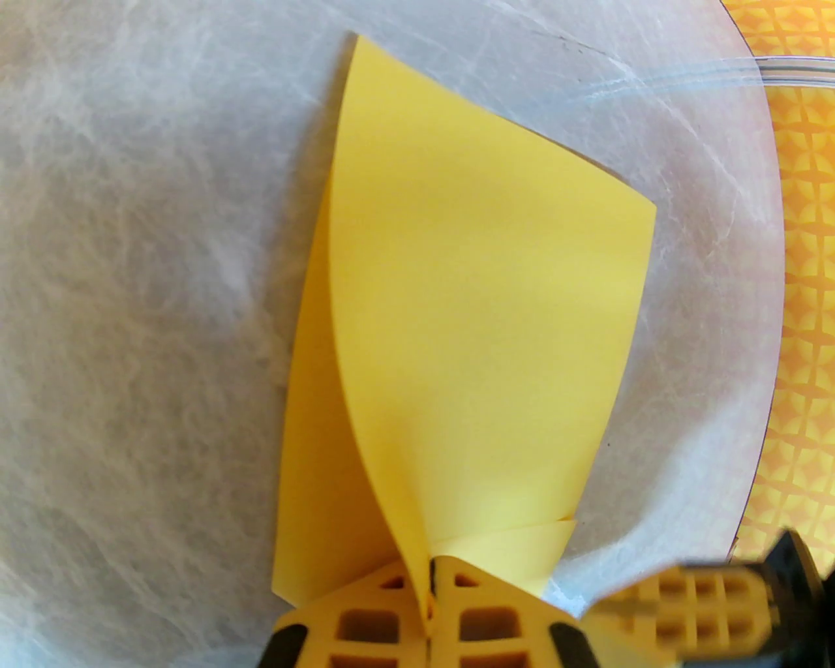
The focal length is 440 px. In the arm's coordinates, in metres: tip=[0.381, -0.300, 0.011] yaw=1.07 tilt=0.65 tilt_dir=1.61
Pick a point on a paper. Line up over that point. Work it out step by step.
Paper: pixel (485, 272)
Going straight down, the gripper lands at: (392, 553)
Gap right in the picture ≈ 0.020 m
Gap up in the picture ≈ 0.062 m
Picture right, in the arm's axes = (cos(yaw), sin(yaw)) = (cos(1.07), sin(1.07)) = (0.480, 0.877)
Picture up, in the arm's axes = (-sin(yaw), cos(yaw)) = (-0.877, 0.480)
Move = gap right × picture right + gap up × picture up = 0.020 × (0.480, 0.877) + 0.062 × (-0.877, 0.480) = (-0.045, 0.047) m
Target = tip + move = (0.381, -0.300) + (-0.045, 0.047) = (0.336, -0.253) m
Length of the move = √((-0.045)² + 0.047²) = 0.065 m
Lined up already (within 0.02 m)? 0.065 ≥ 0.02, so no
